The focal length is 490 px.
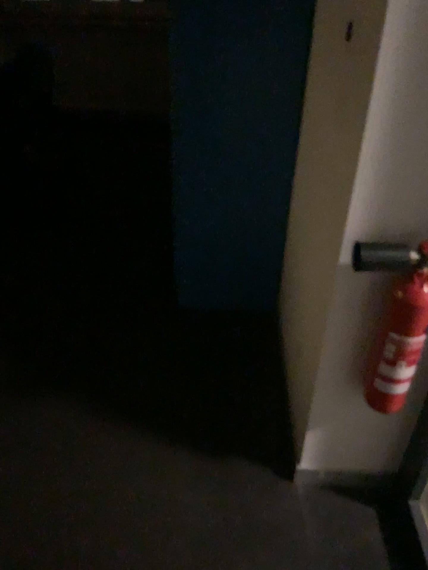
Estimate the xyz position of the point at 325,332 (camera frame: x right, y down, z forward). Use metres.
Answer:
(0.30, 0.14, 1.31)

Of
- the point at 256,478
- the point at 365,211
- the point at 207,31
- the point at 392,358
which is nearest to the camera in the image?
the point at 365,211

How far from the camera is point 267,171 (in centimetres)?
201

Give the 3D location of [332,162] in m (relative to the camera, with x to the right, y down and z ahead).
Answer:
(0.31, -0.30, 1.27)

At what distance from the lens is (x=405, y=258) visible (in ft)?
3.48

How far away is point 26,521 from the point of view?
1470mm

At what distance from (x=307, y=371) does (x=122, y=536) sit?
744mm

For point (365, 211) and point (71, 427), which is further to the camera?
point (71, 427)

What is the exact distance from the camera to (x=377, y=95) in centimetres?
95

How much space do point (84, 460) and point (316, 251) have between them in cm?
104

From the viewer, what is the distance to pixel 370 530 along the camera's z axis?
148 cm

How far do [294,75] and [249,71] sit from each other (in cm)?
17

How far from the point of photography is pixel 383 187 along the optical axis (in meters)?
1.05

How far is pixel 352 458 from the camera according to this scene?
1.55 meters

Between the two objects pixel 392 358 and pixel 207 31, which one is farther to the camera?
pixel 207 31

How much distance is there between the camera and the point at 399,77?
0.93 metres

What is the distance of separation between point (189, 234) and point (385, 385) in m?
1.19

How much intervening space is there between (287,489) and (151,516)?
440 mm

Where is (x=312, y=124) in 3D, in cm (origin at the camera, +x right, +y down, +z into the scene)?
(33, -51, 162)

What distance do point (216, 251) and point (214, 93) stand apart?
69 centimetres

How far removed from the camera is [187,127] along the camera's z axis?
1.92 meters

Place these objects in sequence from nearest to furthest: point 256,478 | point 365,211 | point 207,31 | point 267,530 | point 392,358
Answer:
point 365,211
point 392,358
point 267,530
point 256,478
point 207,31
